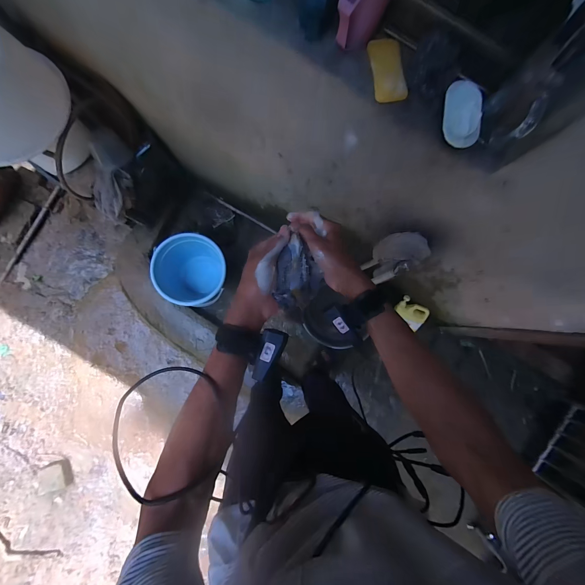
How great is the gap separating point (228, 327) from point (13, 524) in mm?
1851

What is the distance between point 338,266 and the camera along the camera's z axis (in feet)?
1.294

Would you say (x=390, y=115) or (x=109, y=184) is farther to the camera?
(x=109, y=184)

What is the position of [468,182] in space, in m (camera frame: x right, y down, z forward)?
(0.331, -0.207, 0.511)

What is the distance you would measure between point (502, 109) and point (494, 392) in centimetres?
144.2

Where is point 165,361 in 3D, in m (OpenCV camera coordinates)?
(-0.649, 0.356, 1.391)

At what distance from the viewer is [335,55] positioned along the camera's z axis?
0.466 metres

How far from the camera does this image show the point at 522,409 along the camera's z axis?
134.5 centimetres

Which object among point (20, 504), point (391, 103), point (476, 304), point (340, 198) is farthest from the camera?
point (20, 504)

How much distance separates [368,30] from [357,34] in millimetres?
25

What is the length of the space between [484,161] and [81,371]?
1814 millimetres

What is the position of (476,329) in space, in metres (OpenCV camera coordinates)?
(0.793, 0.158, 1.168)

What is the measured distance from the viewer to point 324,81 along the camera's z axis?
485mm

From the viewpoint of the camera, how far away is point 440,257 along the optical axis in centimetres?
80.7

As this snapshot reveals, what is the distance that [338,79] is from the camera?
470mm

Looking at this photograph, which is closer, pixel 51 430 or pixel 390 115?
pixel 390 115

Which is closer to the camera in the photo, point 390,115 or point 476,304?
point 390,115

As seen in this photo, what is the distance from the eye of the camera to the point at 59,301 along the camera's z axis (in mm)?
1431

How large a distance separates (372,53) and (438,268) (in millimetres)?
619

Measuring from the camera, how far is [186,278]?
1.297 m

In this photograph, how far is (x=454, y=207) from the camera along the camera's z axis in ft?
1.967

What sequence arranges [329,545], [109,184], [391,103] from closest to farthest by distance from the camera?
[329,545], [391,103], [109,184]

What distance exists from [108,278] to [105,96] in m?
0.855
